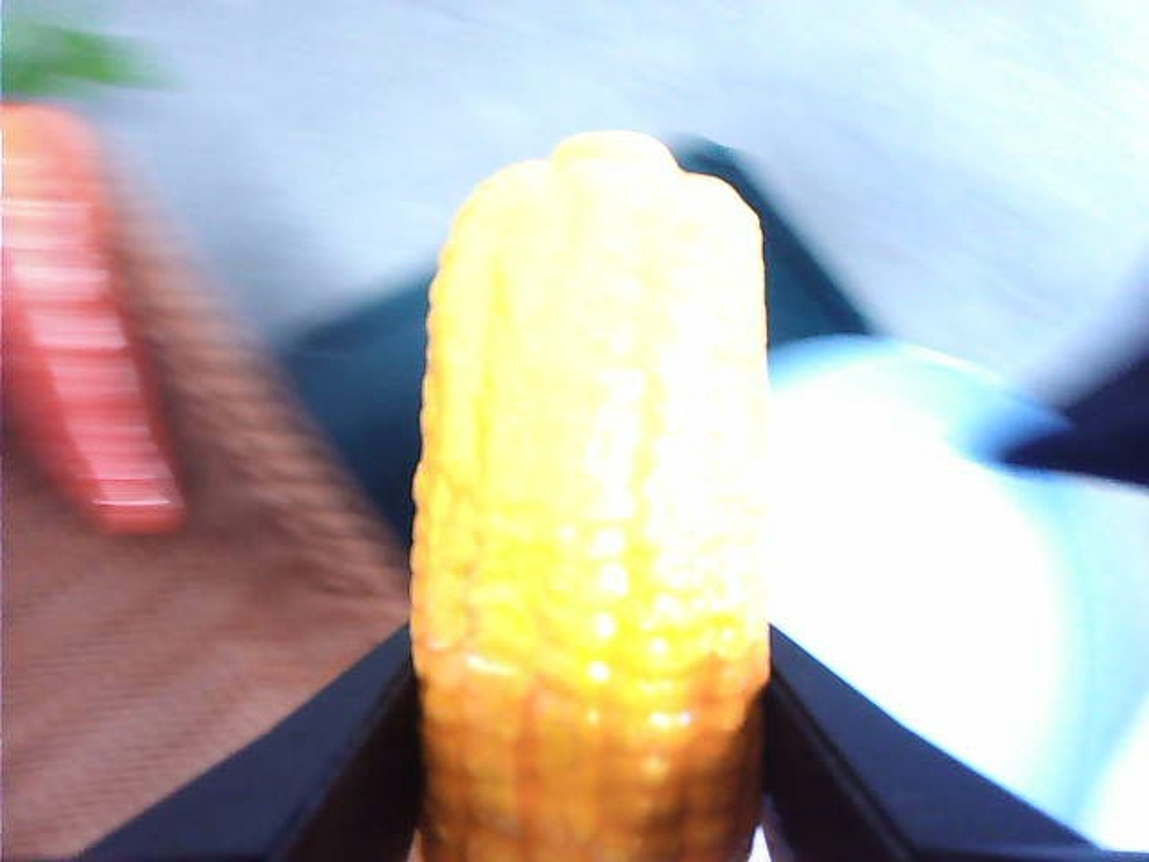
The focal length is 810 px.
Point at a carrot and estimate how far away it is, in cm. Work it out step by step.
Pixel: (79, 342)
Edge pixels: (14, 107), (117, 533)
Size in the image = sqrt((117 - 14)**2 + (533 - 107)**2) = 438 px
Physical size ~ 14.4 cm
Distance = focal length * physical size / size in the image = 810 * 14.4 / 438 = 26.6 cm
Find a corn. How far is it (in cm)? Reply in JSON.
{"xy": [591, 519], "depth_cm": 8.5}
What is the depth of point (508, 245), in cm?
9.4
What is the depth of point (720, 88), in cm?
47.8
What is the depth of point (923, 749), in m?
0.081
